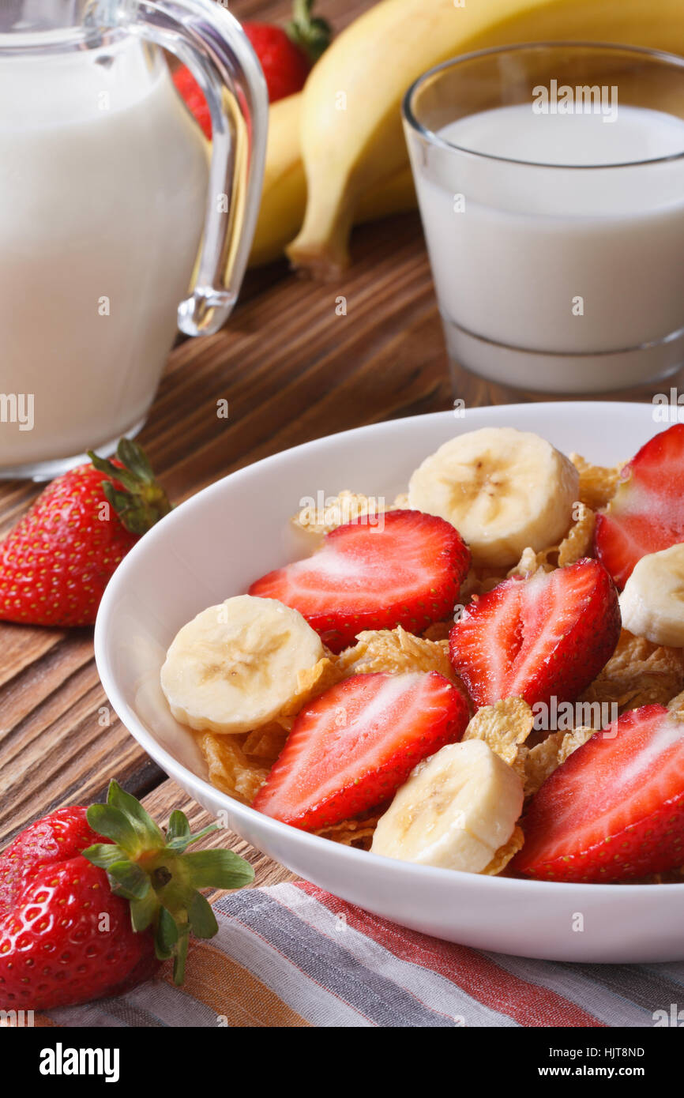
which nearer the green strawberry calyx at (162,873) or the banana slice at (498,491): The green strawberry calyx.
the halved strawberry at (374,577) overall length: 40 mm.
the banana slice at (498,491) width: 31 mm.
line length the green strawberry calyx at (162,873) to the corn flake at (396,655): 55 mm.
